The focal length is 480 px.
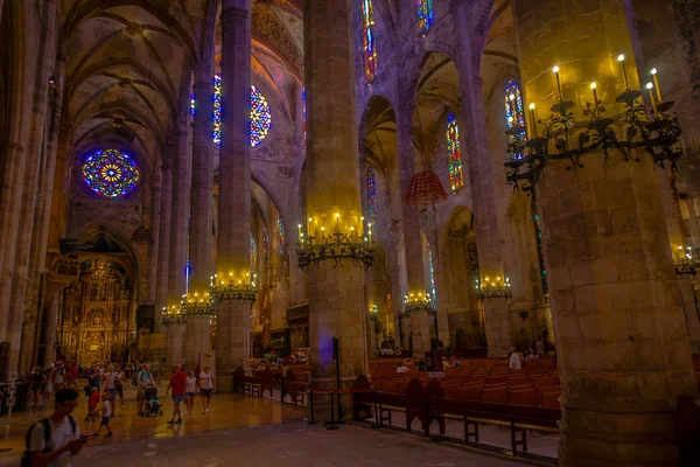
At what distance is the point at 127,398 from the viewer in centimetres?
1770

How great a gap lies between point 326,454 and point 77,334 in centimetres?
4111

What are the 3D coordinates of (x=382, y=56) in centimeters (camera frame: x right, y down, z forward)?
(199, -1098, 2977)

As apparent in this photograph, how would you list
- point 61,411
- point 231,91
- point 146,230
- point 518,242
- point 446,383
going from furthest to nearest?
point 146,230, point 518,242, point 231,91, point 446,383, point 61,411

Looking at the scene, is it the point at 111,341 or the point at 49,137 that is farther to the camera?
the point at 111,341

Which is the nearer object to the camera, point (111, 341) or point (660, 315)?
point (660, 315)

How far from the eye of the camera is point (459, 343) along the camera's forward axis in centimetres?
3186

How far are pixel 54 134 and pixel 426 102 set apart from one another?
73.9 ft

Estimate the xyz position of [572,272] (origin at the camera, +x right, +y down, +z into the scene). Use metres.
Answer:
(2.43, 0.43, 5.23)

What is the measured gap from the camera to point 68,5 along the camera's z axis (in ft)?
74.6

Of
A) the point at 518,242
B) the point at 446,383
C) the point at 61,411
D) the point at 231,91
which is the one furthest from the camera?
the point at 518,242

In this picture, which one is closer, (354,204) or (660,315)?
(660,315)

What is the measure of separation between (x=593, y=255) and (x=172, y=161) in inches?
1276

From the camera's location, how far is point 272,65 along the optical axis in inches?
1502

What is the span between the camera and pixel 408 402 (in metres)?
8.29

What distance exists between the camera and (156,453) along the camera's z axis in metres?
7.48

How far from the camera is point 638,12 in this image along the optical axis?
21.2m

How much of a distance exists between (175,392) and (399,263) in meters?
26.8

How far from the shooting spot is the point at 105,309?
4188cm

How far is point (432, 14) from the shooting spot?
84.6ft

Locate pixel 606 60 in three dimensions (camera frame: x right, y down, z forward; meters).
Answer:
(2.93, -1.98, 5.48)

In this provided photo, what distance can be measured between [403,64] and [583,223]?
2454 centimetres

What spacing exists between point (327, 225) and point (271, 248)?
3439cm
